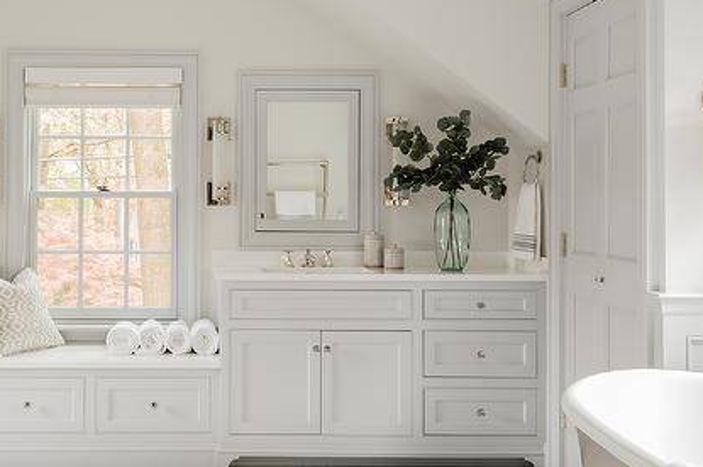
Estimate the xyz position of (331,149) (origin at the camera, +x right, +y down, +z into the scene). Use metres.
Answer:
(-0.11, -0.45, 4.81)

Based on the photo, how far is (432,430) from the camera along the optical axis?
436 centimetres

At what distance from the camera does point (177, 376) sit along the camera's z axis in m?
4.20

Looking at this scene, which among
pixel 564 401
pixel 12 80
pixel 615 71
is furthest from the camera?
pixel 12 80

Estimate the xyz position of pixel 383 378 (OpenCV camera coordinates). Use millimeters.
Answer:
(150, 701, 4324)

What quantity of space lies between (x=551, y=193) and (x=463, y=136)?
1.70 feet

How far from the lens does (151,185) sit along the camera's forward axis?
188 inches

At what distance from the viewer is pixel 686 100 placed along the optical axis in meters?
3.44

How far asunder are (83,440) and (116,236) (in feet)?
3.79

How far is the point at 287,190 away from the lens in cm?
478

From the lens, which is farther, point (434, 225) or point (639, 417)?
point (434, 225)

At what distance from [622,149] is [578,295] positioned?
744 millimetres

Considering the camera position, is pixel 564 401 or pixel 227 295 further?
pixel 227 295

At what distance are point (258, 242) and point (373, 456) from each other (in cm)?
127

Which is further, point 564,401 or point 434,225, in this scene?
point 434,225

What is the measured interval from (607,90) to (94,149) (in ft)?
8.60

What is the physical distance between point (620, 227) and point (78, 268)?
2747mm

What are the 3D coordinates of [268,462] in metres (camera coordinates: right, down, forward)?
(-0.41, 1.14, 4.37)

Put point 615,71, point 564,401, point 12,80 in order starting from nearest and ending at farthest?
point 564,401, point 615,71, point 12,80

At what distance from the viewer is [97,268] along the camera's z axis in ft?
15.5

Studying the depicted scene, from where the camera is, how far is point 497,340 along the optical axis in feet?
14.4

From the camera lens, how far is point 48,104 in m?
4.57

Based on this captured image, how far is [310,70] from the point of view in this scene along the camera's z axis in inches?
188
